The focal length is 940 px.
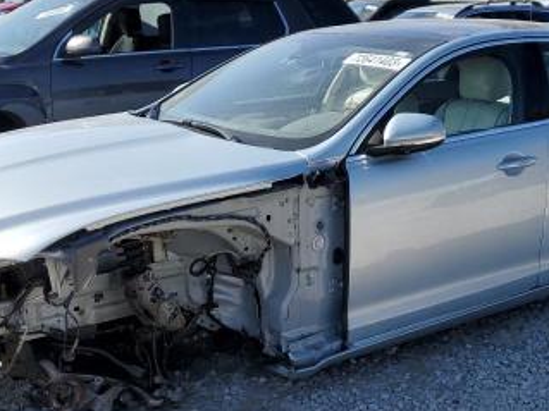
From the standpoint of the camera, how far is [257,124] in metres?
4.42

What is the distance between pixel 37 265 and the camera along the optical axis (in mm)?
3627

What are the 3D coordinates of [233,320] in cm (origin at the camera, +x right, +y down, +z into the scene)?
(-18, 51, 413)

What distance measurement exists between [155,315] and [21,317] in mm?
535

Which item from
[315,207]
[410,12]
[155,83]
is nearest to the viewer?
[315,207]

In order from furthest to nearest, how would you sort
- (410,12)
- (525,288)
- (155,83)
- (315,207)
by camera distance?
(410,12), (155,83), (525,288), (315,207)

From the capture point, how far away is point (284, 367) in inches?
157

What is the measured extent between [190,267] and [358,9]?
44.7 feet

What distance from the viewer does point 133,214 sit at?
11.7ft

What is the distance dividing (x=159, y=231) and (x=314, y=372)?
89cm

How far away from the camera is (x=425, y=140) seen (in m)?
4.01

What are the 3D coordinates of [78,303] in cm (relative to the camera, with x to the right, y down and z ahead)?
(-79, 40, 383)

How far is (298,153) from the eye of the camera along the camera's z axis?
3.99m

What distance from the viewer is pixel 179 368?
4317mm

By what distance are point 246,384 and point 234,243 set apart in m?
0.69

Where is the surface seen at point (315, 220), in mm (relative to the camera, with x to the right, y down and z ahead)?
(174, 65, 3951)

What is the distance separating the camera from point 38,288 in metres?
3.66

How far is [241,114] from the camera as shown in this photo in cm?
459

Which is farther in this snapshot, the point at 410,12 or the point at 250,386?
the point at 410,12

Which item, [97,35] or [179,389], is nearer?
[179,389]

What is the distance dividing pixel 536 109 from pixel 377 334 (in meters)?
1.45

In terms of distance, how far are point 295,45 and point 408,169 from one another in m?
1.32

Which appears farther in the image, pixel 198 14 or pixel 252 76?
pixel 198 14
